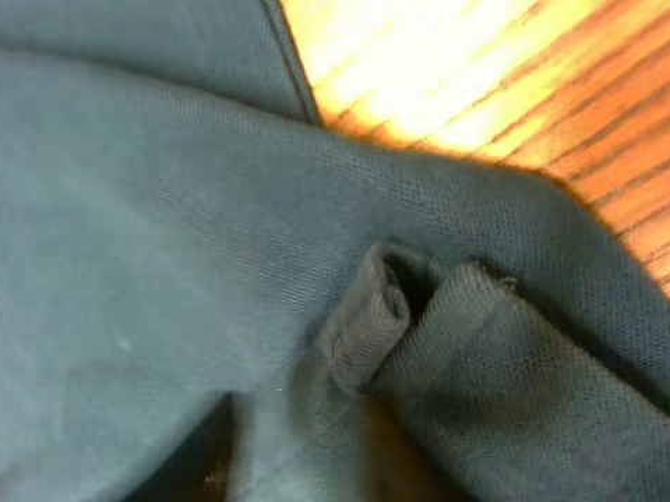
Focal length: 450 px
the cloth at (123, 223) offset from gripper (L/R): 5.6 cm to the left
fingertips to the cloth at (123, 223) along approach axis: 6.2 cm
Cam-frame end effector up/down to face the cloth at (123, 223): up
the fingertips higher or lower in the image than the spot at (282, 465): higher
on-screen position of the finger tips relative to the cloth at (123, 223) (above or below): below
